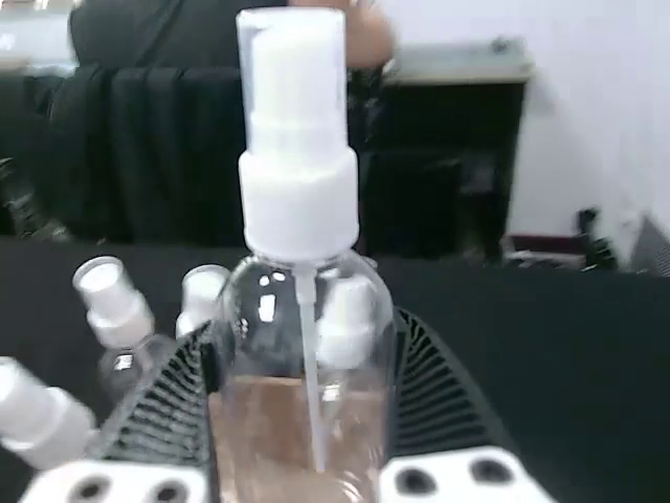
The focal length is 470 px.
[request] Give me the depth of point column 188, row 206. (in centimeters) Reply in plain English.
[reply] Seen from the camera, point column 188, row 206 lies at a depth of 61.8 cm.
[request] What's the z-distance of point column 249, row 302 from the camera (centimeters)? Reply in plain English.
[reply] From the lens, point column 249, row 302 is about 10.7 cm away.
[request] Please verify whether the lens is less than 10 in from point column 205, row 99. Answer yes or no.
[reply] no
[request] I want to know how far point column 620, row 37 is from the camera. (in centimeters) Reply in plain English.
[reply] The depth of point column 620, row 37 is 144.8 cm.
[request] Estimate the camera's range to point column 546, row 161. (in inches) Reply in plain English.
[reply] Point column 546, row 161 appears at a camera distance of 68.9 in.
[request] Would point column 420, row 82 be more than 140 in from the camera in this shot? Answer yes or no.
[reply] no
